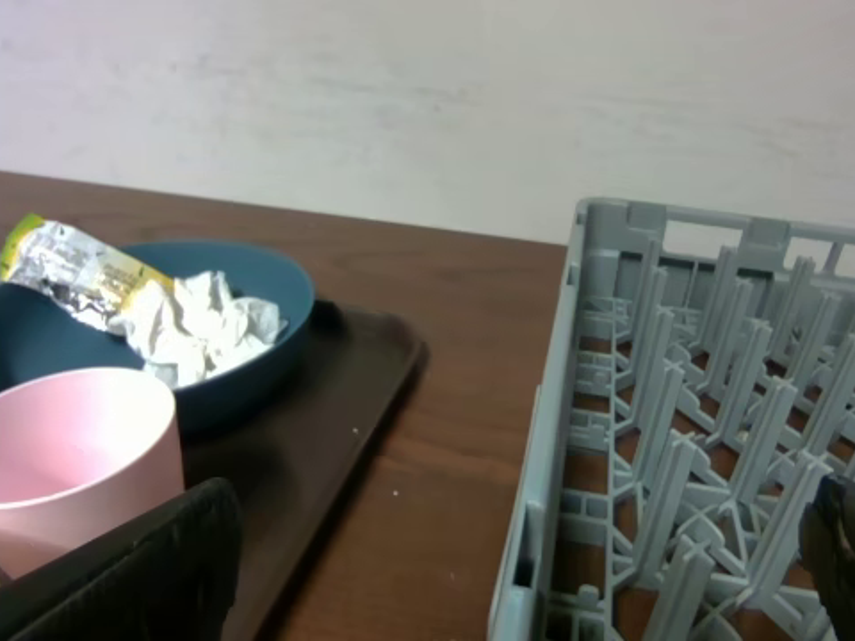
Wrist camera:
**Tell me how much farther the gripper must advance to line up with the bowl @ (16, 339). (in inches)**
9.6 inches.

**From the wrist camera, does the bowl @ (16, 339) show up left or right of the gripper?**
Left, I think.

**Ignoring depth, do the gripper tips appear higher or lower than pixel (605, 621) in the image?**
The gripper tips are higher in the image.

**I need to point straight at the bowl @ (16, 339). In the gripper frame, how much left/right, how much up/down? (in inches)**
You'd move 12.2 inches left and 3.5 inches down.

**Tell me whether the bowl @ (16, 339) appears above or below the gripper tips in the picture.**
In the picture, the bowl @ (16, 339) is above the gripper tips.

